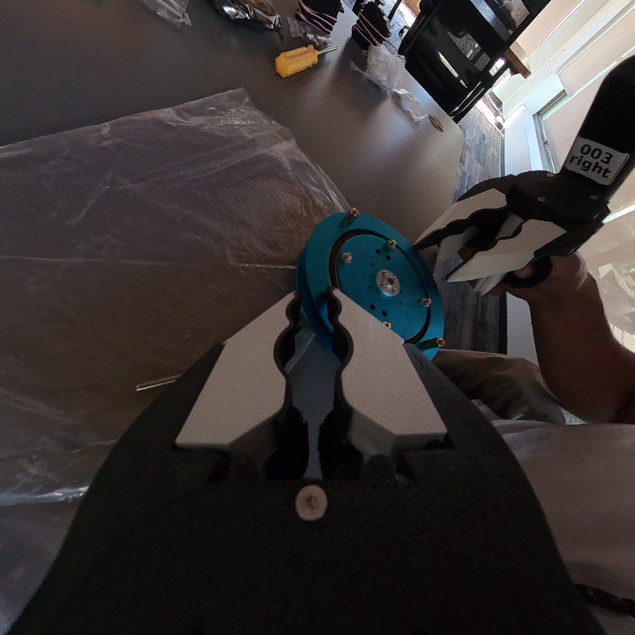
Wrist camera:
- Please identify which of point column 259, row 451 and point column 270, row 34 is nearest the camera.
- point column 259, row 451
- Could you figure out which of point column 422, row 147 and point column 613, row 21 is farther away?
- point column 613, row 21
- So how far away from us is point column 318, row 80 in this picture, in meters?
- 0.296 meters
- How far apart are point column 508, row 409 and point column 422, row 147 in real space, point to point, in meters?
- 0.455 meters
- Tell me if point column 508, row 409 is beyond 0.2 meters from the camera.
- yes
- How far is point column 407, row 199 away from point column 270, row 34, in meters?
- 0.225 meters
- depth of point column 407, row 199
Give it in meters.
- 0.299 meters
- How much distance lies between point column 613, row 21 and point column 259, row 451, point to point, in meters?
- 5.508 meters
